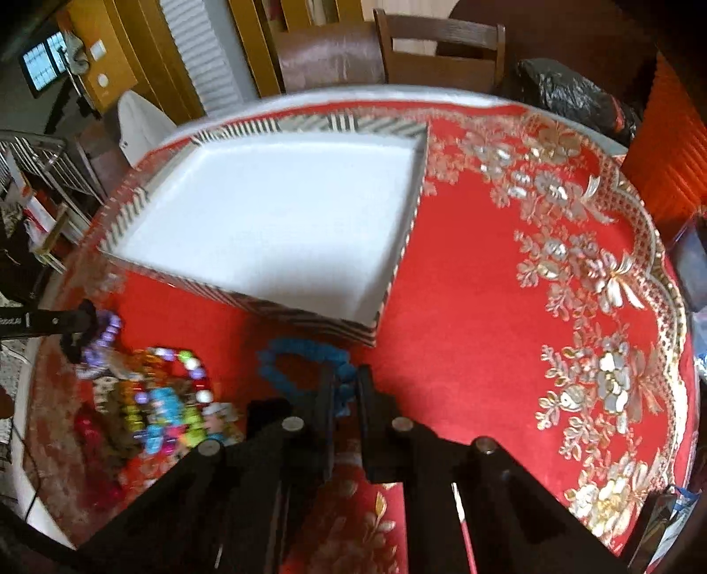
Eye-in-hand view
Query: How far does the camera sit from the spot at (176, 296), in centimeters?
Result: It's about 20.7 cm away.
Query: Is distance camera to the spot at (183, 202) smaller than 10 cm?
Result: No
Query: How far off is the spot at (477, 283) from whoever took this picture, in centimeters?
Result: Roughly 17.6 cm.
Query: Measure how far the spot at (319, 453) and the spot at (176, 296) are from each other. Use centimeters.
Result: 20.1 cm
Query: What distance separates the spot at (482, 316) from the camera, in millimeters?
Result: 165 mm or so.
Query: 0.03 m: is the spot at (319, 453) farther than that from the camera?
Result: Yes
